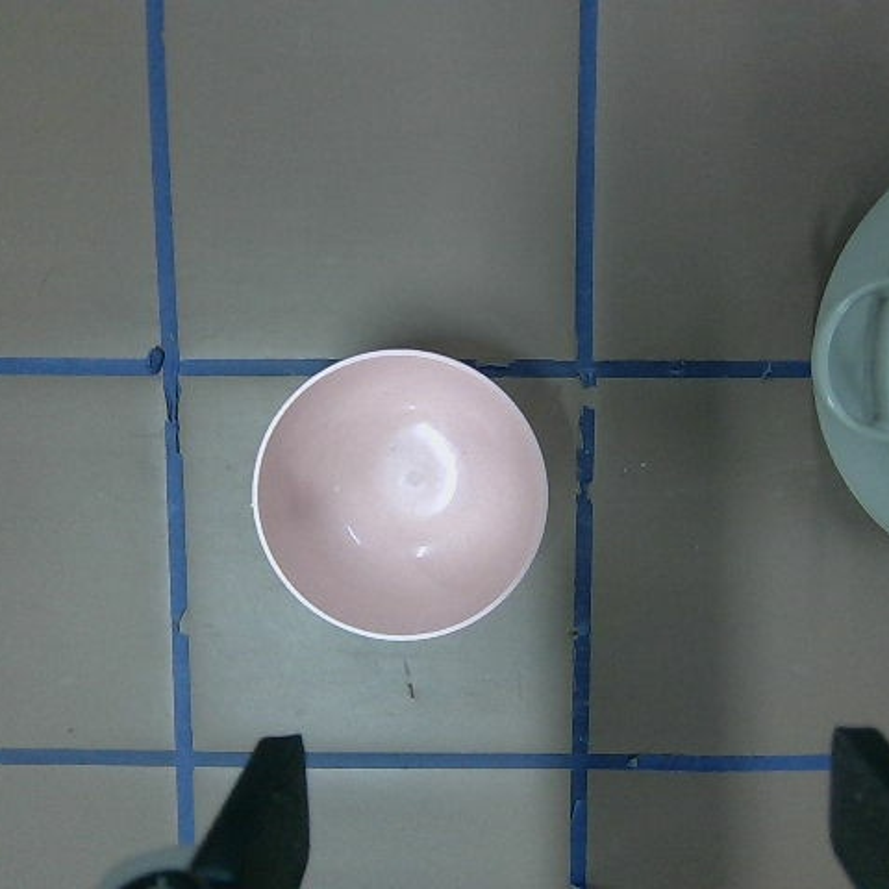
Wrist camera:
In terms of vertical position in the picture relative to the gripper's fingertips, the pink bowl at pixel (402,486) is further up.
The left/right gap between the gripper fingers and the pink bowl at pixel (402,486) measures 0.066 m left.
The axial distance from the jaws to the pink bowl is 0.328 m.
